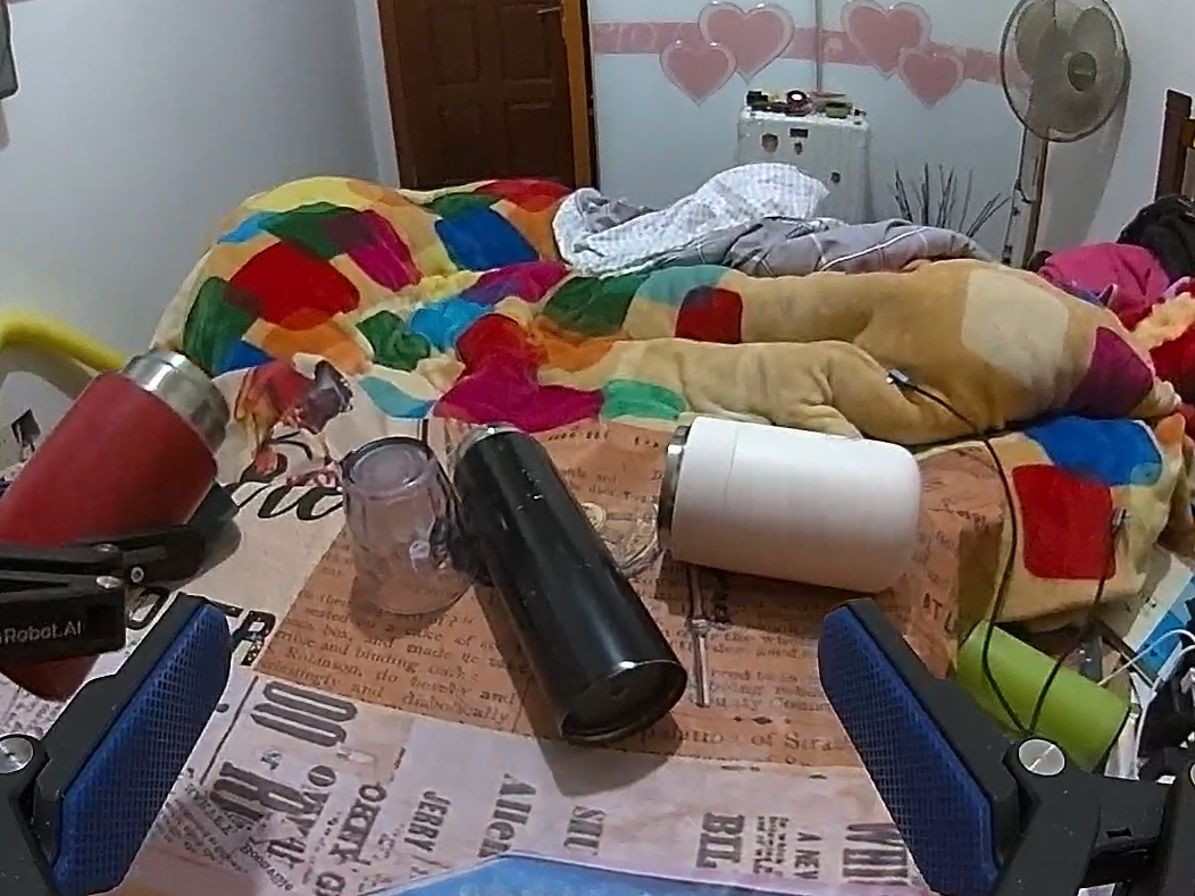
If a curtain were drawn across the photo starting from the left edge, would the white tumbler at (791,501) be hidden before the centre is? no
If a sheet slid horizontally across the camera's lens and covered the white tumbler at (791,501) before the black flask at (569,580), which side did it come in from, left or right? right
